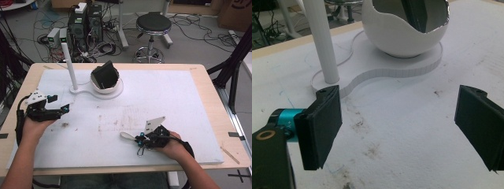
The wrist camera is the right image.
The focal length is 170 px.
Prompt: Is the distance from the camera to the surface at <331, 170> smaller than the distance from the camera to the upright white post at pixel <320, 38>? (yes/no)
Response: yes

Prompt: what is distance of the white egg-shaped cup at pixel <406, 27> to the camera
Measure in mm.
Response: around 217 millimetres

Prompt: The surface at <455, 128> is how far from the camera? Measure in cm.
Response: around 20 centimetres

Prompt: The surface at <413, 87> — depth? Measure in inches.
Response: around 10 inches

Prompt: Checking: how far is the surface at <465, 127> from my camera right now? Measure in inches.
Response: around 4 inches

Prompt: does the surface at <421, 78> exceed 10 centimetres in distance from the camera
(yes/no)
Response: yes

